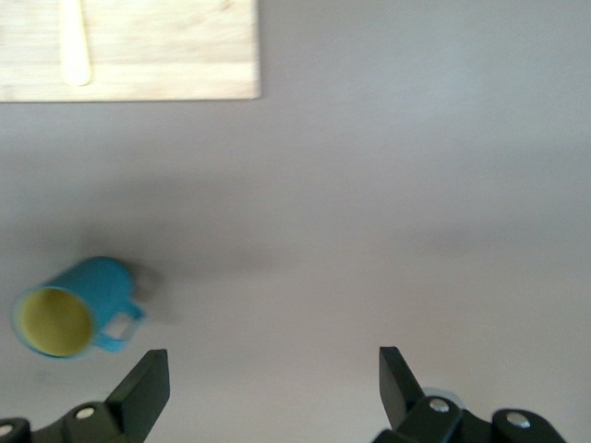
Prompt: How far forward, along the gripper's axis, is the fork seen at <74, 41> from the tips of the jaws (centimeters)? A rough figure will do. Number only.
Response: 23

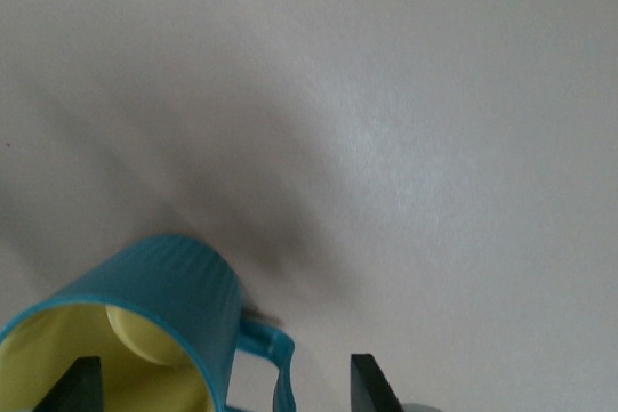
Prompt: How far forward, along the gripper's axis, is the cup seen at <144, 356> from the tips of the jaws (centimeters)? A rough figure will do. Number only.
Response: 6

